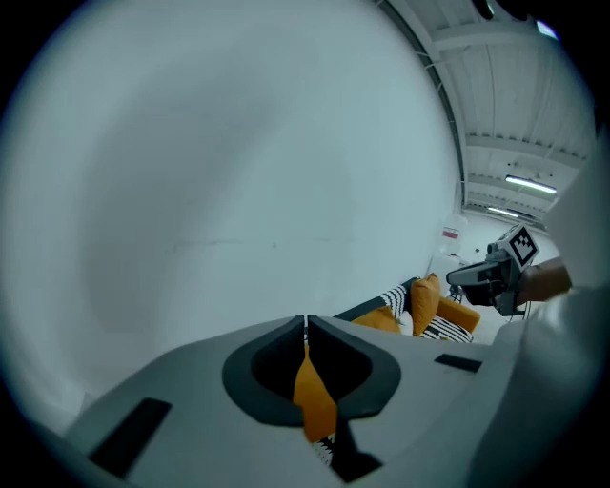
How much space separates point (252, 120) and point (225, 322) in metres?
0.435

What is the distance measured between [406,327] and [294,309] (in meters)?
0.770

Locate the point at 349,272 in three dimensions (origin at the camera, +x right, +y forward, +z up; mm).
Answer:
(159, 485, -95)

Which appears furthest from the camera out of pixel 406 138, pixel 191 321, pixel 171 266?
pixel 406 138

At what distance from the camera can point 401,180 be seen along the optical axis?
54.7cm

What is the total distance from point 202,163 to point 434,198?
147.8 cm

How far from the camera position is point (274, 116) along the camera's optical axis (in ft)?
0.760

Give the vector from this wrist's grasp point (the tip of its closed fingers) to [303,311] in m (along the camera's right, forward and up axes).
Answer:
(-0.008, 0.304, -0.148)

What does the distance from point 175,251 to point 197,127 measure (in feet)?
0.724

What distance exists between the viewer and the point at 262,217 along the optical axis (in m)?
0.284

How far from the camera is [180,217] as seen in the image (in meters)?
0.201

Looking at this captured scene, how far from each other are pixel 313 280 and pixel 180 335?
365 millimetres

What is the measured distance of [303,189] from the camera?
1.030ft

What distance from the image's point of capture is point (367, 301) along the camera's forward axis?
620 millimetres

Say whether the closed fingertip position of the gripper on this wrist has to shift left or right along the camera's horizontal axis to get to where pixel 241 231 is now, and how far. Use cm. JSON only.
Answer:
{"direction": "left", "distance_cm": 12.9}

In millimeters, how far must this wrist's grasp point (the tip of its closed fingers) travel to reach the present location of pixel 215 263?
231

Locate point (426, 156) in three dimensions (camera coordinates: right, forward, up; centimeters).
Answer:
(81.7, 69.6, 58.8)

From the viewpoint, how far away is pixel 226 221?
248 mm

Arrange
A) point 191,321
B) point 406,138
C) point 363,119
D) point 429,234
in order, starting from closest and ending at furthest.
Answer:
point 191,321
point 363,119
point 406,138
point 429,234

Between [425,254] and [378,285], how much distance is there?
0.883 meters

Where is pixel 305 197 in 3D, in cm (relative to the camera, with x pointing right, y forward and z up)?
(0.4, 32.3, 10.9)

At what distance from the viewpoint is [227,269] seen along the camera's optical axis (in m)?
0.270

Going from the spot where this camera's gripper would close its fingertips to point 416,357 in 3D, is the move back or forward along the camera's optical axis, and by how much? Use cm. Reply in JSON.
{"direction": "back", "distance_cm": 7.1}

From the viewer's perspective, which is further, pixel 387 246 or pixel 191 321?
pixel 387 246

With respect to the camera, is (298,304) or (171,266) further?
(298,304)

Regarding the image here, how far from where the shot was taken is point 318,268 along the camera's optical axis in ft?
1.320
